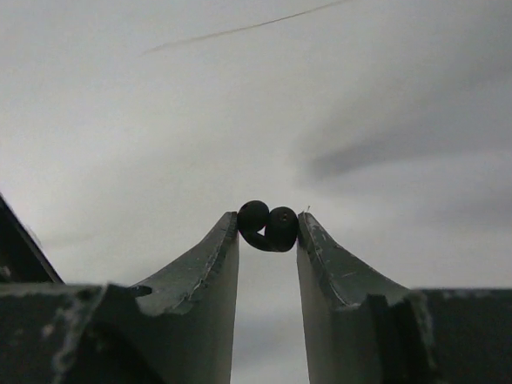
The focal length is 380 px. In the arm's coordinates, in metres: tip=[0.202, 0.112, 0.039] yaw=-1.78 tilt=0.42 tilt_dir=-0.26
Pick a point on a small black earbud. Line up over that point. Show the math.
Small black earbud: at (255, 218)
Spot straight below the gripper: (269, 219)
Gap right in the image ~ -0.005 m
Gap up in the image ~ 0.005 m
Image right, in the arm's axes = (cos(yaw), sin(yaw)) = (cos(-1.78), sin(-1.78)) = (-0.208, -0.978)
Image up, in the arm's axes = (-sin(yaw), cos(yaw)) = (0.978, -0.208)
Move = gap right * image right + gap up * image up = -0.005 * (-0.208, -0.978) + 0.005 * (0.978, -0.208) = (0.006, 0.004) m
Goal = tip + move = (0.202, 0.112) + (0.006, 0.004) = (0.208, 0.116) m
Length of the move = sqrt(0.006**2 + 0.004**2) = 0.007 m
Lined up before the move (within 0.02 m)? 0.007 < 0.02, so yes
